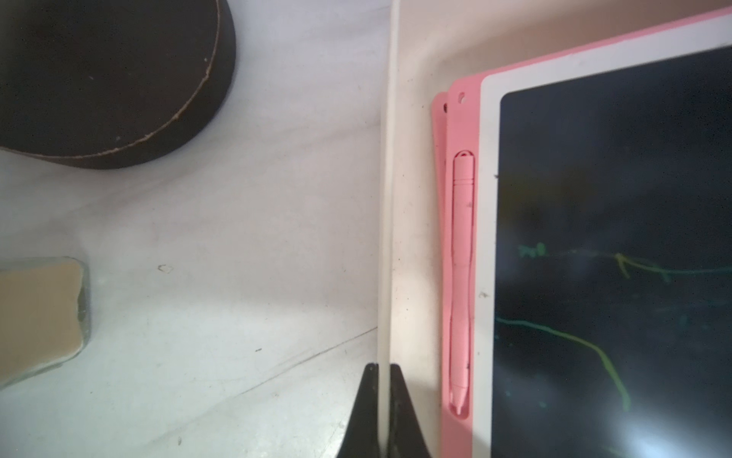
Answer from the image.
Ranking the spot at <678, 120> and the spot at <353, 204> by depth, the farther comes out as the spot at <353, 204>.
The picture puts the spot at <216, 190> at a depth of 12.7 cm.
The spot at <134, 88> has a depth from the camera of 10.6 cm.
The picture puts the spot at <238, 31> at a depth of 13.0 cm.
